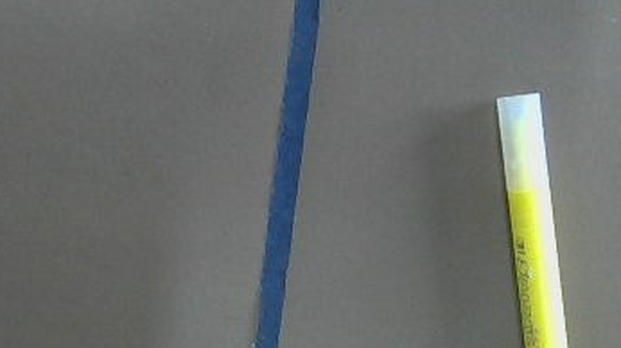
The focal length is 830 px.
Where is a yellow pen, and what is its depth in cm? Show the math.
Position in the image: (519, 112)
Endpoints: (515, 271), (558, 266)
Size in the image = √((558 - 515)² + (271 - 266)²) = 43 px
Actual size ≈ 1.6 cm
Depth = focal length × actual size / size in the image = 830 × 1.6 / 43 = 30.9 cm
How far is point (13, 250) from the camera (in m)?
0.326
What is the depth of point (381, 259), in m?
0.324
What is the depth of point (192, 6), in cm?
31.9
